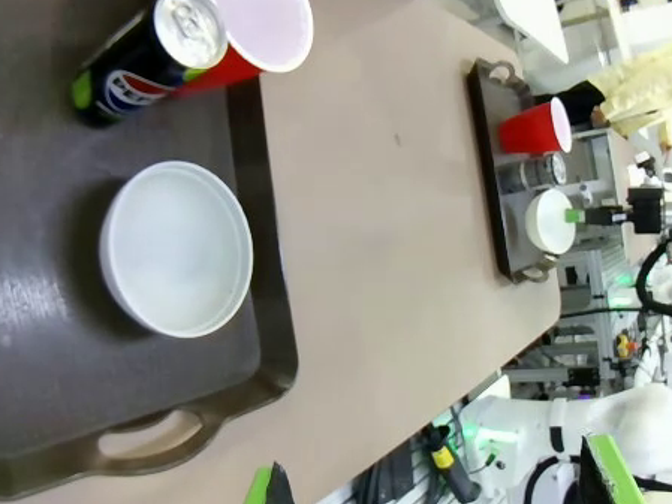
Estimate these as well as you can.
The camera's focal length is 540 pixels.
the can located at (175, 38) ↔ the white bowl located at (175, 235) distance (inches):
6.0
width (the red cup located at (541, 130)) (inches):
3.3
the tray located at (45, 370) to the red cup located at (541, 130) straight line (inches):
34.1
